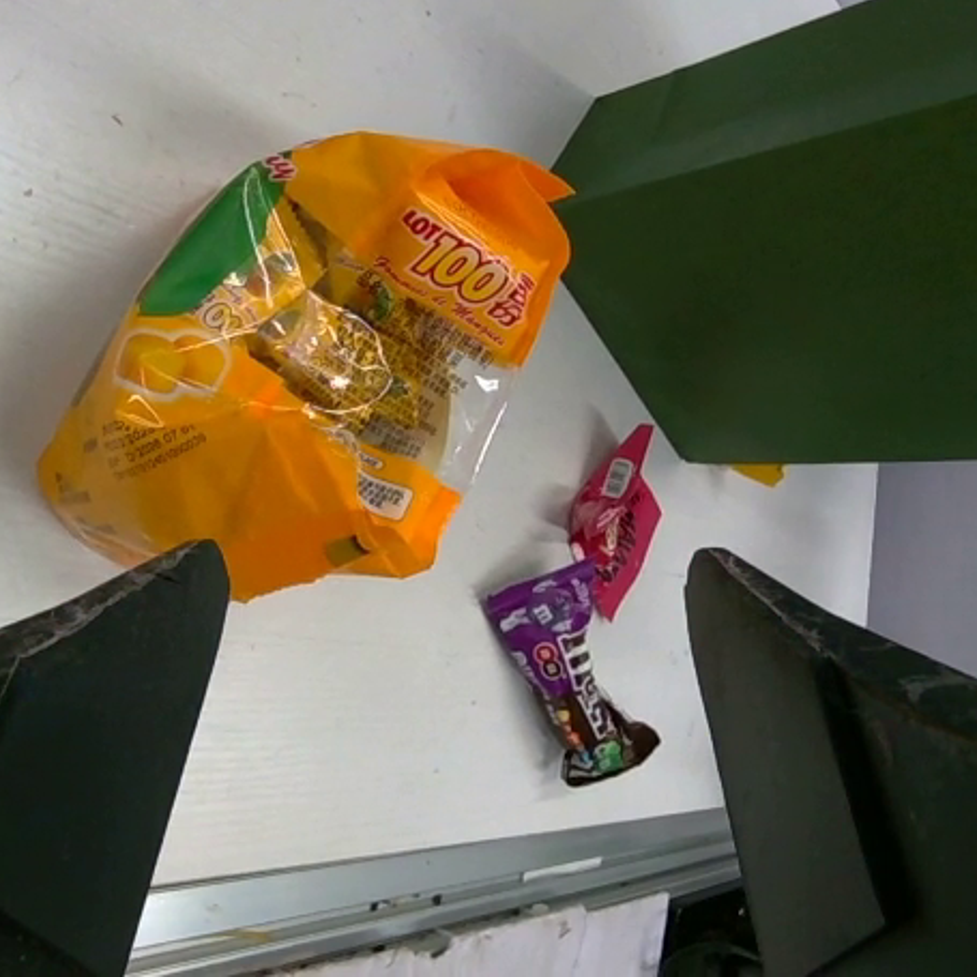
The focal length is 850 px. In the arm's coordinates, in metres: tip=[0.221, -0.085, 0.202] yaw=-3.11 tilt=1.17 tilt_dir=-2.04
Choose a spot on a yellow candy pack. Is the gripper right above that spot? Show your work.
Yellow candy pack: pixel (295, 396)
Spot straight below the gripper: (43, 541)
Gap right in the image ~ 0.042 m
Gap up in the image ~ 0.045 m
Image right, in the arm's axes = (cos(yaw), sin(yaw)) = (cos(-3.11), sin(-3.11)) = (-1.000, -0.032)
Image up, in the arm's axes = (-sin(yaw), cos(yaw)) = (0.032, -1.000)
Move = gap right * image right + gap up * image up = 0.042 * (-1.000, -0.032) + 0.045 * (0.032, -1.000) = (-0.041, -0.046) m
Goal = tip + move = (0.221, -0.085) + (-0.041, -0.046) = (0.180, -0.131) m
Length of the move = sqrt((-0.041)**2 + (-0.046)**2) = 0.062 m
Lined up (within 0.02 m)? 0.062 >= 0.02, so no
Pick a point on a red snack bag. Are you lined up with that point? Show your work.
Red snack bag: pixel (615, 514)
Spot straight below the gripper: (43, 541)
Gap right in the image ~ 0.281 m
Gap up in the image ~ 0.011 m
Image right, in the arm's axes = (cos(yaw), sin(yaw)) = (cos(-3.11), sin(-3.11)) = (-1.000, -0.032)
Image up, in the arm's axes = (-sin(yaw), cos(yaw)) = (0.032, -1.000)
Move = gap right * image right + gap up * image up = 0.281 * (-1.000, -0.032) + 0.011 * (0.032, -1.000) = (-0.281, -0.020) m
Goal = tip + move = (0.221, -0.085) + (-0.281, -0.020) = (-0.060, -0.105) m
Length of the move = sqrt((-0.281)**2 + (-0.020)**2) = 0.282 m
Lined up (within 0.02 m)? 0.282 >= 0.02, so no
